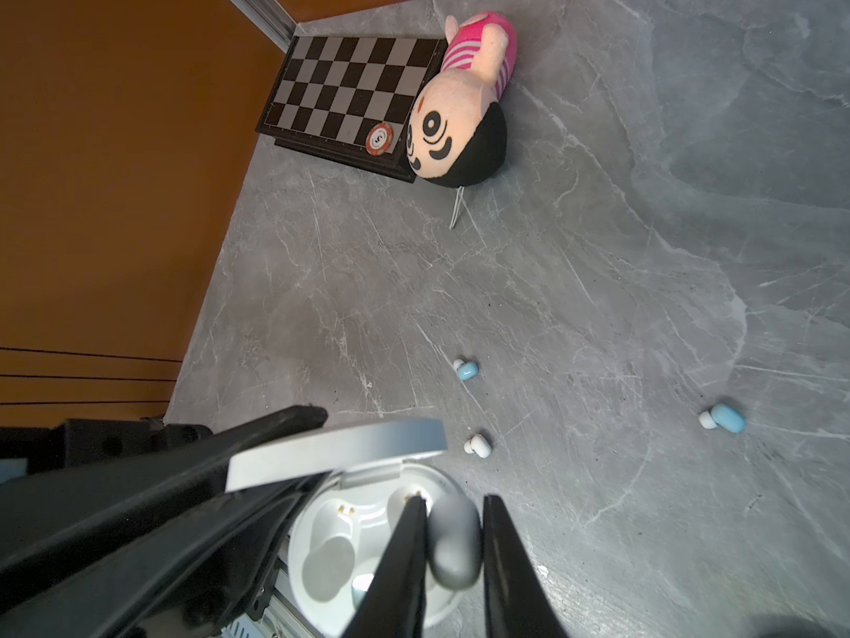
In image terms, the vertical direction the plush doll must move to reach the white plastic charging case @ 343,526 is down.
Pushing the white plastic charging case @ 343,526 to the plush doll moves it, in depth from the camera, farther
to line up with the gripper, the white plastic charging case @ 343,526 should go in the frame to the right.
